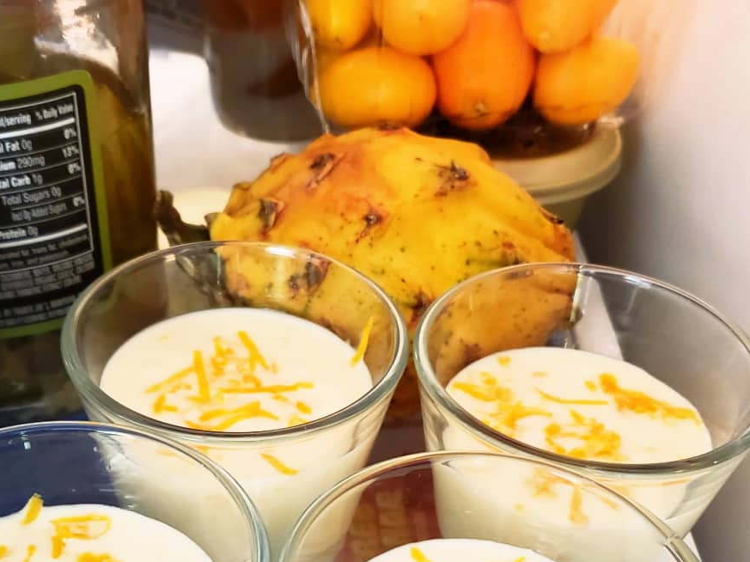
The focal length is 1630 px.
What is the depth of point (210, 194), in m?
0.53
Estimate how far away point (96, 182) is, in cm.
40.5
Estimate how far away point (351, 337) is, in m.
0.42
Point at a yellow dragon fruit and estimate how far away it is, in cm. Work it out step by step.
Pixel: (408, 227)
Endpoints: (240, 184), (569, 292)
Apparent span = √((569 - 240)² + (292 - 184)²) = 346 px
True span ≈ 8.8 cm
Distance = focal length · true span / apparent span = 1630 · 8.8 / 346 = 41.5 cm
